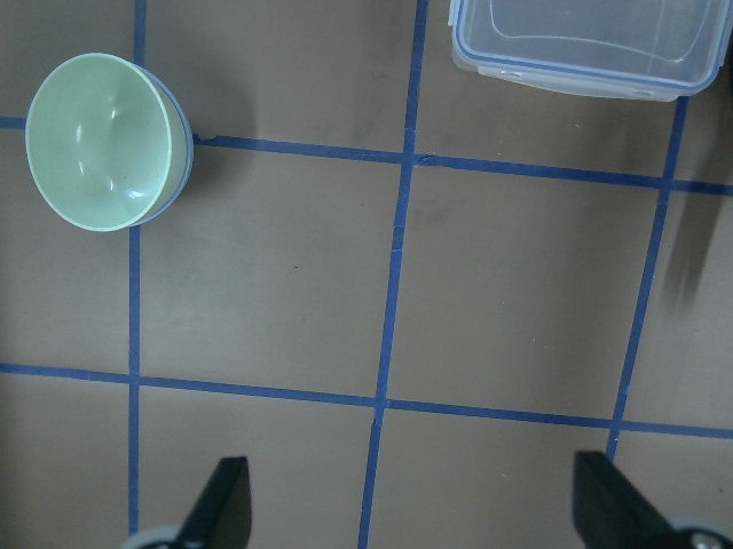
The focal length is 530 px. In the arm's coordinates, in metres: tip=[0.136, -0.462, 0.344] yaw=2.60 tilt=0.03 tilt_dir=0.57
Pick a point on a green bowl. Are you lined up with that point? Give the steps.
Green bowl: at (108, 132)
Where the gripper would land: (387, 285)
Gap right in the picture: about -0.250 m
Gap up in the picture: about 0.147 m
Picture right, in the arm's axes = (cos(yaw), sin(yaw)) = (cos(2.60), sin(2.60)) = (-0.857, 0.516)
Picture up, in the arm's axes = (-sin(yaw), cos(yaw)) = (-0.516, -0.857)
Move = gap right * picture right + gap up * picture up = -0.250 * (-0.857, 0.516) + 0.147 * (-0.516, -0.857) = (0.138, -0.255) m
Goal = tip + move = (0.136, -0.462) + (0.138, -0.255) = (0.274, -0.717) m
Length of the move = sqrt(0.138^2 + (-0.255)^2) = 0.290 m
Lined up (within 0.02 m)? 0.290 >= 0.02, so no
